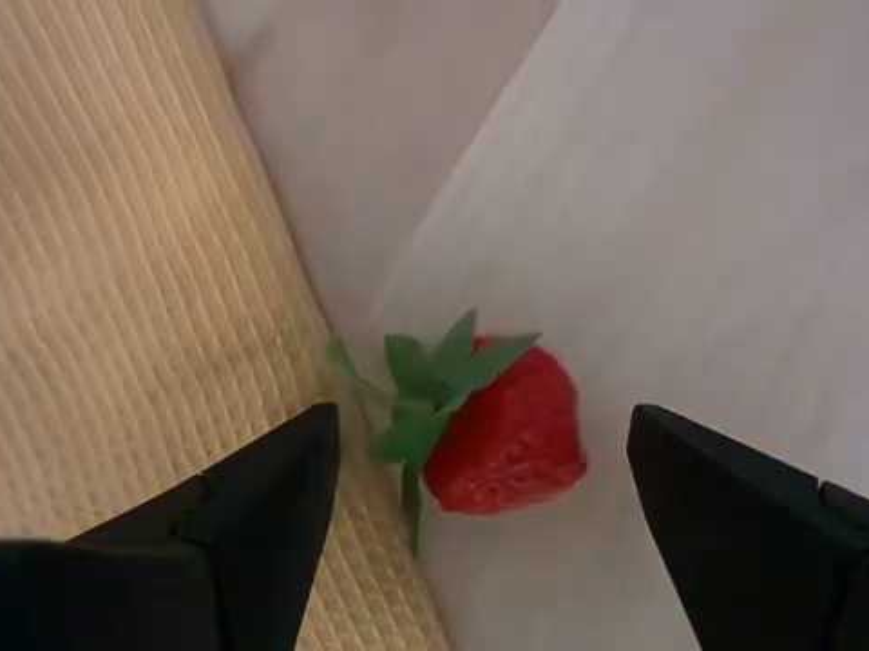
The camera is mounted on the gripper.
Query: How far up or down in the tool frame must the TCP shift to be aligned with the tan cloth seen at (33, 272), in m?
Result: In the gripper frame, the vertical correction needed to align with the tan cloth seen at (33, 272) is 0.028 m up.
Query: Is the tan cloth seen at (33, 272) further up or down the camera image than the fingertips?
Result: In the camera image, the tan cloth seen at (33, 272) appears further up.
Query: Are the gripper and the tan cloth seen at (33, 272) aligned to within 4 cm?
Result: No.
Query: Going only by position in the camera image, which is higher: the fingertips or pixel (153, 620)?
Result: The fingertips are higher in the camera image.
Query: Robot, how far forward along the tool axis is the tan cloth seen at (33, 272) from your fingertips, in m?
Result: The remaining forward travel before the fingers are even with the tan cloth seen at (33, 272) is 0.010 m.
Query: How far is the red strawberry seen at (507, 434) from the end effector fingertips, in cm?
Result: Right now, the red strawberry seen at (507, 434) is 0.7 cm from the gripper tips.
